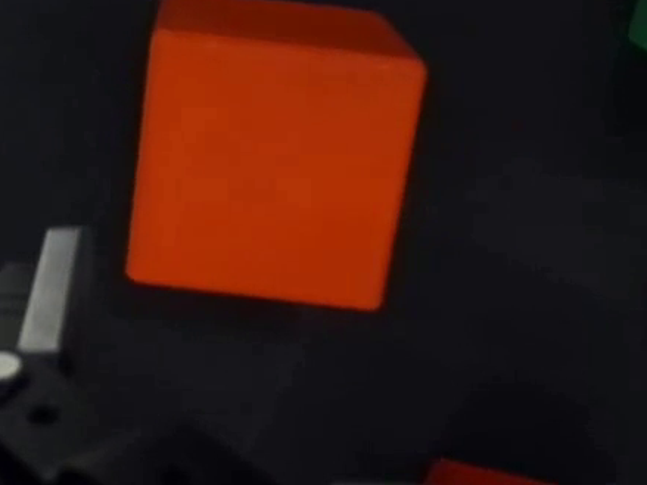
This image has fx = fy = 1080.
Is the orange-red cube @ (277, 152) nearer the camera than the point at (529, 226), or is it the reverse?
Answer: orange-red cube @ (277, 152)
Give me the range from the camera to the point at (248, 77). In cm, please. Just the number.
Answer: 18.9
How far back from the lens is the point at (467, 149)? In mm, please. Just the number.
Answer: 262
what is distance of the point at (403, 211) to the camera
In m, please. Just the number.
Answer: 0.266
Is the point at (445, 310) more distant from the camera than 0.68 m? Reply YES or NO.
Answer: NO.
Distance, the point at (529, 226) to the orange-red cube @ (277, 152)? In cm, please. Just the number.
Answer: 9.6
